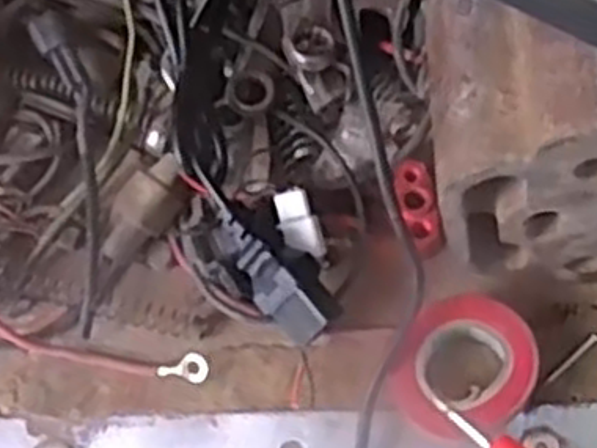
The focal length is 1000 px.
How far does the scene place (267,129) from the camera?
47.0 cm

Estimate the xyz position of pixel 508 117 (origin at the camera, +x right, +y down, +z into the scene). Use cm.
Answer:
(6.8, -3.5, 31.7)

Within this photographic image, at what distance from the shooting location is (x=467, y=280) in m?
0.432

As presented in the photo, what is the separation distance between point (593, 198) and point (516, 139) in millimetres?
46

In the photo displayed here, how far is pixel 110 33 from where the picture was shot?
19.08 inches

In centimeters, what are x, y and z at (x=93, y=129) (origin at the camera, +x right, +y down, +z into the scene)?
(-9.3, -4.5, 48.7)

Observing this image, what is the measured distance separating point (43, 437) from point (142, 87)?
0.525 feet

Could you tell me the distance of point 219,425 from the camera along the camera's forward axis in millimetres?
441

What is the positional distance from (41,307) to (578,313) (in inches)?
9.28

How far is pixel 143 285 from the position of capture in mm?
466

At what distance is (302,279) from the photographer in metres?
0.416

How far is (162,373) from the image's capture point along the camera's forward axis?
448 mm

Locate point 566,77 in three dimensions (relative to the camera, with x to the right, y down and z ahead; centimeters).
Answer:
(8.3, -4.5, 30.0)

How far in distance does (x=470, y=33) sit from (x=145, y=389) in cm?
21.5

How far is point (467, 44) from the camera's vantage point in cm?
33.4

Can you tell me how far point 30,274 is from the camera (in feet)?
1.544
